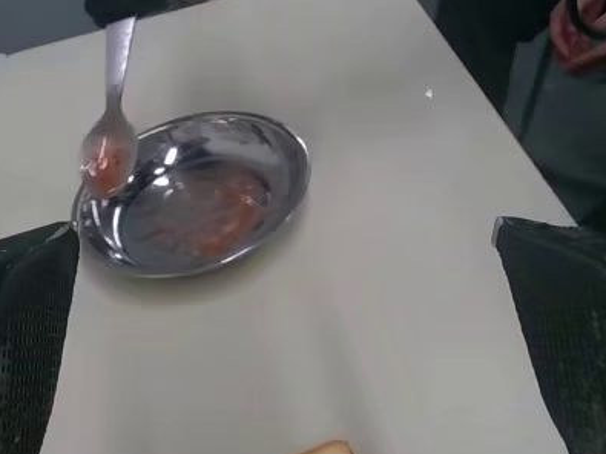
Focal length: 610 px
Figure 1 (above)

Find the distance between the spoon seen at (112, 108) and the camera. 12.3 inches
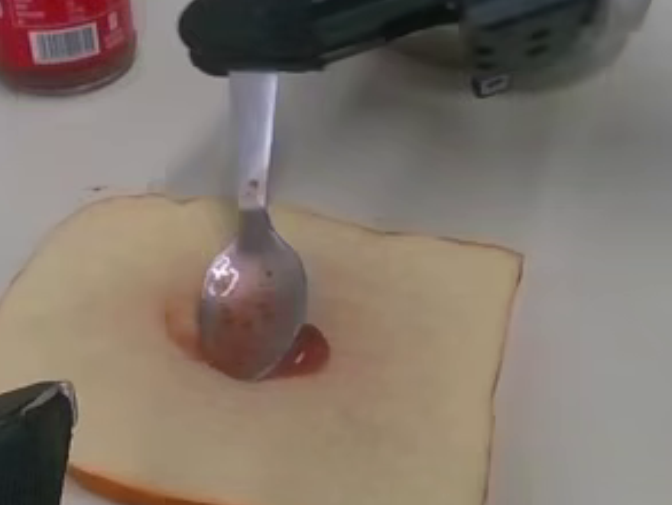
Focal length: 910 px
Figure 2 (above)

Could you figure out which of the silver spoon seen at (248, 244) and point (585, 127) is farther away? point (585, 127)
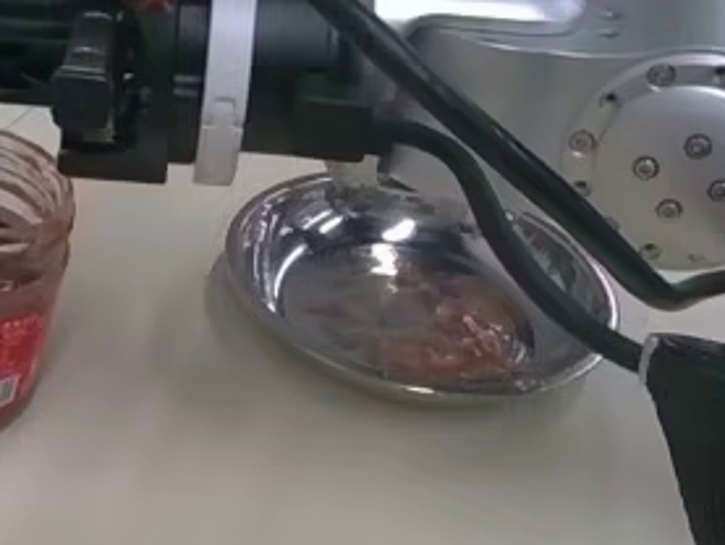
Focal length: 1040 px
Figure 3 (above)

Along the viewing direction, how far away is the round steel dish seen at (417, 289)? 15.6 inches
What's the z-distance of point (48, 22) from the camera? 9.1 inches
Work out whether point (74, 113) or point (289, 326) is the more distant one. point (289, 326)
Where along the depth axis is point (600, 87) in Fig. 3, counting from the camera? 9.3 inches
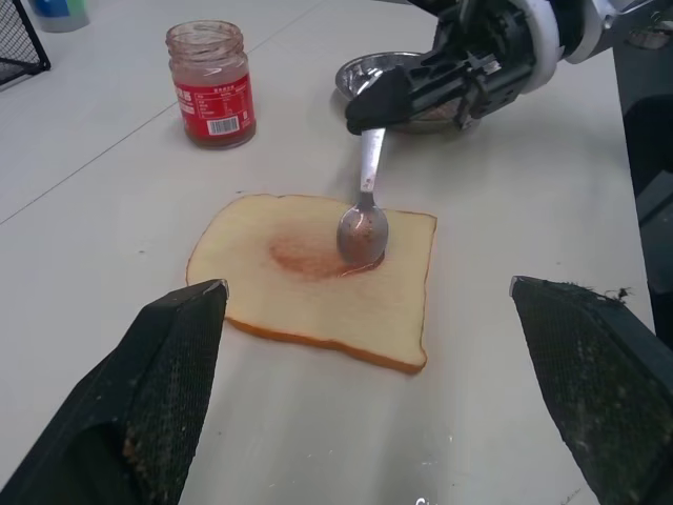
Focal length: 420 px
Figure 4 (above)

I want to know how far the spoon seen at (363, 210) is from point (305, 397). 4.1 inches
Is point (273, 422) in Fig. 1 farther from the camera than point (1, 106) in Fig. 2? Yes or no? no
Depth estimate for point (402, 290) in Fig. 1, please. 11.3 inches
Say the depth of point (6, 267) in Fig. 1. 2.8 inches
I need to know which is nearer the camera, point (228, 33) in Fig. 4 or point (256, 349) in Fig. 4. point (256, 349) in Fig. 4
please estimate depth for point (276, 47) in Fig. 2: 9.5 inches
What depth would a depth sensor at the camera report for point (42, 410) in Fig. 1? 3.1 inches
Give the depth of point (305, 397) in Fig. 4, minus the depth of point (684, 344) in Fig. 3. 3.4 inches
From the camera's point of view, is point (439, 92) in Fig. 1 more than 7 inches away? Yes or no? yes
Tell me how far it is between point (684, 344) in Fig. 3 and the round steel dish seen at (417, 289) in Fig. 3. 11.6 inches
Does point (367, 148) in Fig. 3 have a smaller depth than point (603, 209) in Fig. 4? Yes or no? yes
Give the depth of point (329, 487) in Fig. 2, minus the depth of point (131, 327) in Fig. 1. -3.8 inches
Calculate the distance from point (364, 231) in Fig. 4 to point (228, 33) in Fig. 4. 7.0 inches
